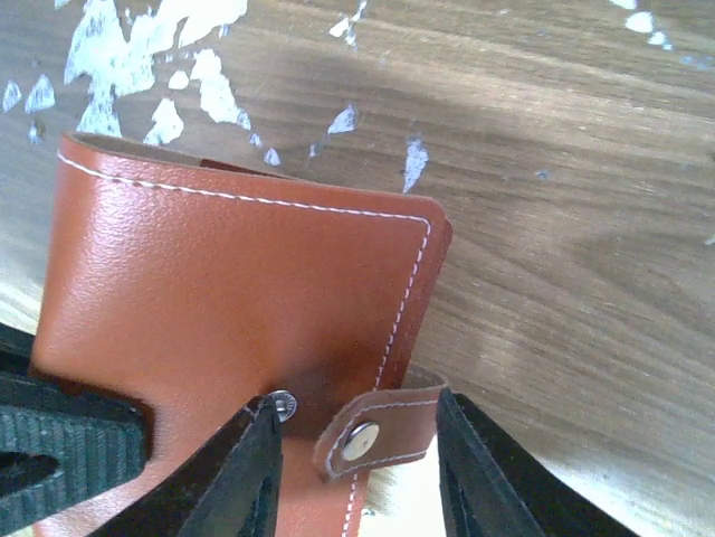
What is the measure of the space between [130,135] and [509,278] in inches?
5.33

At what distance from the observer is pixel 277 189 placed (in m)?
0.08

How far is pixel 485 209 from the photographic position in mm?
113

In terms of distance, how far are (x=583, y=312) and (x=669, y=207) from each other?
30 mm

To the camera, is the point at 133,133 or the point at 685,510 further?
the point at 133,133

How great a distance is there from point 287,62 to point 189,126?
4.0 centimetres

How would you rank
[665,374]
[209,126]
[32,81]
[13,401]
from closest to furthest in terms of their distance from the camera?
1. [13,401]
2. [665,374]
3. [209,126]
4. [32,81]

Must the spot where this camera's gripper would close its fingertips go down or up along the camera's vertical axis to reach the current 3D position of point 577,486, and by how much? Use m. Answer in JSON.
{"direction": "down", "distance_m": 0.022}

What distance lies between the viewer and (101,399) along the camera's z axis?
8.5 cm

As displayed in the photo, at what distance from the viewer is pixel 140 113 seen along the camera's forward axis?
15.0 cm

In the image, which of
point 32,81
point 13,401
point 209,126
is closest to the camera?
point 13,401

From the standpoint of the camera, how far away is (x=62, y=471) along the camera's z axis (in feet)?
0.27

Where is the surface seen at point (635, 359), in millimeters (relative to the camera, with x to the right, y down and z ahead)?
(66, 21, 104)

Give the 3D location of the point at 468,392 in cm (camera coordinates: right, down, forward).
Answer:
(3.0, 3.3, 11.8)

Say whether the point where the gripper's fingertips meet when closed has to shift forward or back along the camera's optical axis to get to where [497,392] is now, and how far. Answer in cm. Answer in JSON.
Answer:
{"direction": "forward", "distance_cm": 2.0}

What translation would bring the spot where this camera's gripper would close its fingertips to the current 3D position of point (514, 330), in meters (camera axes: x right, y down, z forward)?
(0.040, -0.017, 0.017)

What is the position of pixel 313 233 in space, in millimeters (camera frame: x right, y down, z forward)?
(-8, -7, 81)

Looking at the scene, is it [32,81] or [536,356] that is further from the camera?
[32,81]

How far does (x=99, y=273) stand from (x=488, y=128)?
9.4cm

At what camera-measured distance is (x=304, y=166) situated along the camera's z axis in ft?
0.43

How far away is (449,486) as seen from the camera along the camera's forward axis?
0.08 m

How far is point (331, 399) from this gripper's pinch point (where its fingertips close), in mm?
8

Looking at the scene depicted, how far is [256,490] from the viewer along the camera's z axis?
72 mm

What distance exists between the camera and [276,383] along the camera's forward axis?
92mm

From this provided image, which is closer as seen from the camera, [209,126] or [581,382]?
[581,382]

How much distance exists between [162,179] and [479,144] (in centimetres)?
7.7
